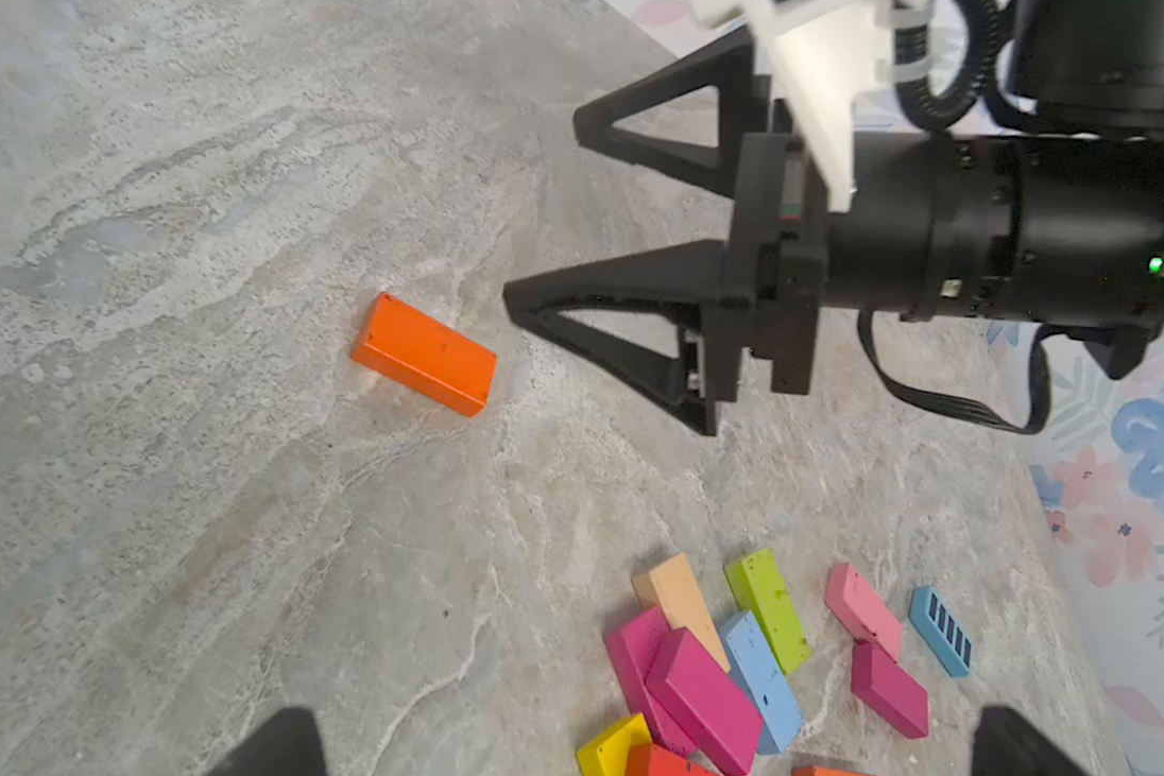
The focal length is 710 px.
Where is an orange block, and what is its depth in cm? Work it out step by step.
Pixel: (406, 342)
Endpoints: (365, 324), (491, 386)
Size in pixels = sqrt((491 - 365)^2 + (386 - 324)^2) = 140 px
Physical size ≈ 6.1 cm
Depth = focal length * physical size / size in pixels = 710 * 6.1 / 140 = 30.9 cm
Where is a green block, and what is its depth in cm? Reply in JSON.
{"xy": [753, 576], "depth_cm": 40.3}
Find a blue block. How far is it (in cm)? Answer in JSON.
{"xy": [753, 666], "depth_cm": 37.5}
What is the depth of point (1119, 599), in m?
0.768
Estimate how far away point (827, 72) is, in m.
0.163
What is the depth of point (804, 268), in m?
0.200
